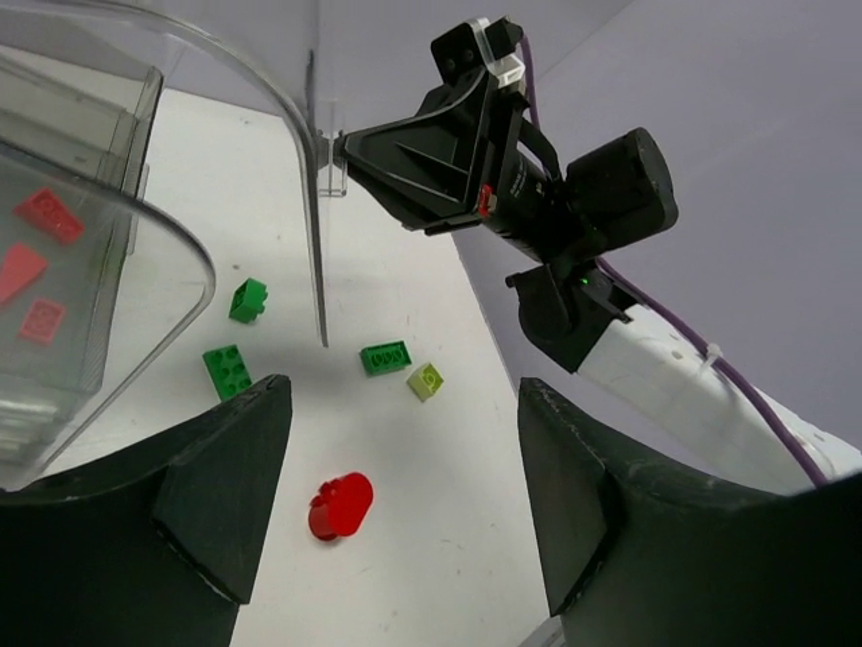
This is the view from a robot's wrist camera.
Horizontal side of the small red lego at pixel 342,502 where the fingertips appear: right
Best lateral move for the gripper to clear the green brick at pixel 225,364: right.
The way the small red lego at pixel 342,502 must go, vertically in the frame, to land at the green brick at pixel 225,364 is up.
